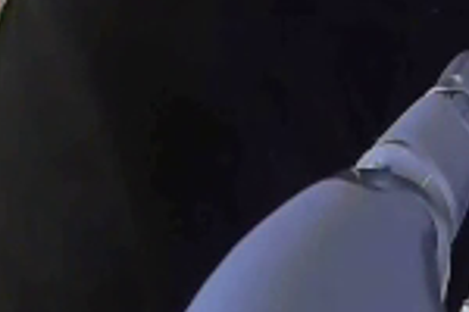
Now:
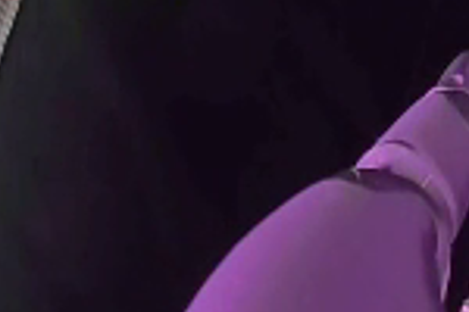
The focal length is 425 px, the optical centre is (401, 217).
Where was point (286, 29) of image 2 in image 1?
[263, 57]
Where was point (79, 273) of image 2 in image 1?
[55, 293]
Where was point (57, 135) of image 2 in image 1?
[35, 152]
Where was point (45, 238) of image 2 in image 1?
[21, 256]
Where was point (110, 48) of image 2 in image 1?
[90, 67]
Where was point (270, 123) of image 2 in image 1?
[246, 151]
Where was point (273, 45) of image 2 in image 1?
[251, 72]
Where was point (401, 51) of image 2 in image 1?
[377, 83]
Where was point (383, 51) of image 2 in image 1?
[359, 82]
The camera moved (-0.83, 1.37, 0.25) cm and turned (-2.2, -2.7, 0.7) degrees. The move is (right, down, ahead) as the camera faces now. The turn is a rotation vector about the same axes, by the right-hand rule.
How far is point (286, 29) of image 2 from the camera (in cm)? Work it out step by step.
Match in image 1: (263, 57)
Lens distortion: too large to triangulate
Depth ~ 64.4 cm
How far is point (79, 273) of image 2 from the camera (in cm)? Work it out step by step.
Match in image 1: (55, 293)
Lens distortion: too large to triangulate
Depth ~ 68.9 cm
